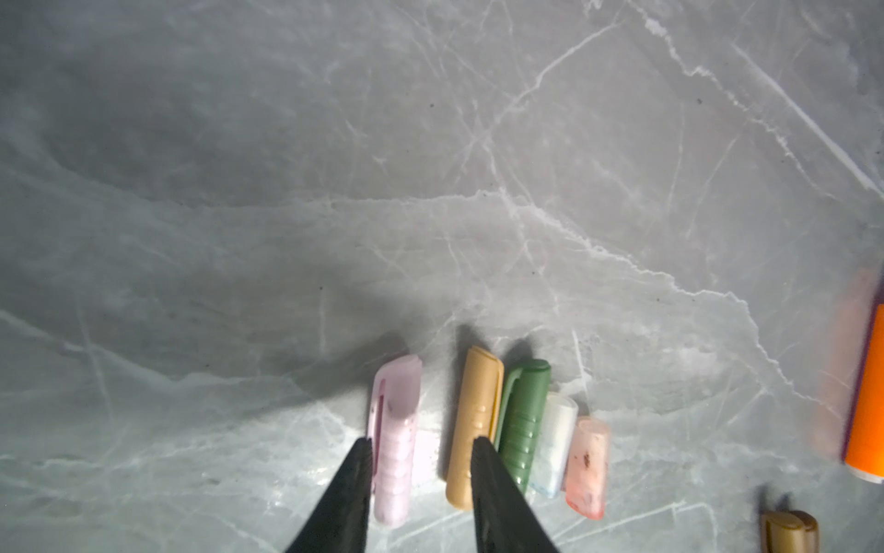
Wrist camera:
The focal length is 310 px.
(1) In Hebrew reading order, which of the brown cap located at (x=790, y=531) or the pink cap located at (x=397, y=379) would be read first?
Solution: the brown cap
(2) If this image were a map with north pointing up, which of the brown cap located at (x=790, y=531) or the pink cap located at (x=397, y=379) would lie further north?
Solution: the pink cap
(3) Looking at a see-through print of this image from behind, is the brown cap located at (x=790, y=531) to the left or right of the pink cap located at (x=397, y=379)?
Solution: left
